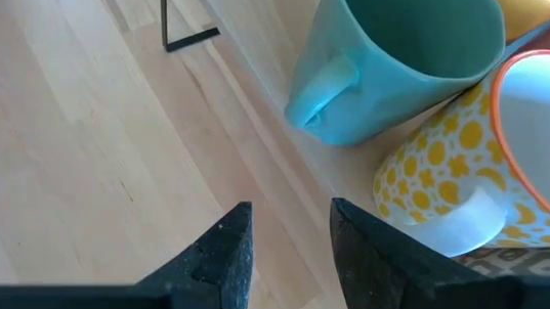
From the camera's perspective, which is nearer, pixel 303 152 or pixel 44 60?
pixel 303 152

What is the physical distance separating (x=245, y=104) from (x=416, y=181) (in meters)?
0.259

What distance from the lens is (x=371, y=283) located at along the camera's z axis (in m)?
0.076

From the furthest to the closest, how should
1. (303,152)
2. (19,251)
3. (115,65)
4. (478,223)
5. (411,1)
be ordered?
(115,65), (19,251), (303,152), (411,1), (478,223)

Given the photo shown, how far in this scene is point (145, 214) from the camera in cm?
32.3

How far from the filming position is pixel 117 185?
324 millimetres

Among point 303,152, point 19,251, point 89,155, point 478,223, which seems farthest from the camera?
point 89,155

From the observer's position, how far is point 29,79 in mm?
337

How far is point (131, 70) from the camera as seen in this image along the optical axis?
0.373 m

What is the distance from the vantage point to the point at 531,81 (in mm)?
157

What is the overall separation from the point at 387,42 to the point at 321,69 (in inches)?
3.11

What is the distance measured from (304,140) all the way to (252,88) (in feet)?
0.650

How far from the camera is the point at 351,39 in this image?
14.8 cm

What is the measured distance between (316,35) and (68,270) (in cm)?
29.1

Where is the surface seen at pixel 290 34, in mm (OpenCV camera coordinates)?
(11, -92, 259)

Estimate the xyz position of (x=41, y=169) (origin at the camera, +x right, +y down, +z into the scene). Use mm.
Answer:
(-229, 14, 310)

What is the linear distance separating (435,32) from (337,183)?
0.106m

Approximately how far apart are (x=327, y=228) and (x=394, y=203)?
182 mm

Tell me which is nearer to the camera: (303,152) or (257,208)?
(303,152)

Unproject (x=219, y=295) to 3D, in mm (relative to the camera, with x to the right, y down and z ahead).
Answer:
(-11, 27, 62)

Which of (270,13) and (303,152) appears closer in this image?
(303,152)

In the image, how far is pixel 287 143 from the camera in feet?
1.296

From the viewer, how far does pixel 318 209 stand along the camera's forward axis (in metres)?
0.376
